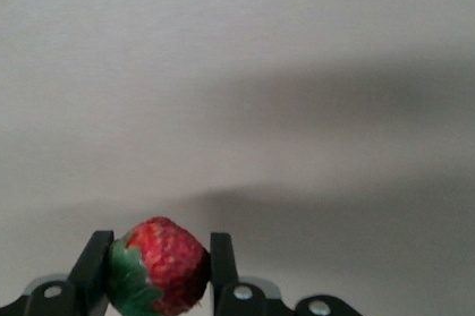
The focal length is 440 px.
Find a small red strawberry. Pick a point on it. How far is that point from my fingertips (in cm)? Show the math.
Where the fingertips would meet: pixel (163, 257), depth: about 16.4 cm
Small red strawberry: pixel (158, 278), depth: about 13.2 cm
Forward = object depth - fingertip depth = 13.2 - 16.4 = -3.2 cm
Right of the fingertips: about 0.1 cm
Down from the fingertips: about -0.5 cm
Straight-line distance = sqrt(forward^2 + right^2 + down^2) = sqrt((-3.2)^2 + 0.1^2 + (-0.5)^2) = 3.2 cm
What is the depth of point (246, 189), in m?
0.205
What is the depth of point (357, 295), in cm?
20.3
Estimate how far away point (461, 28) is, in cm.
17.7
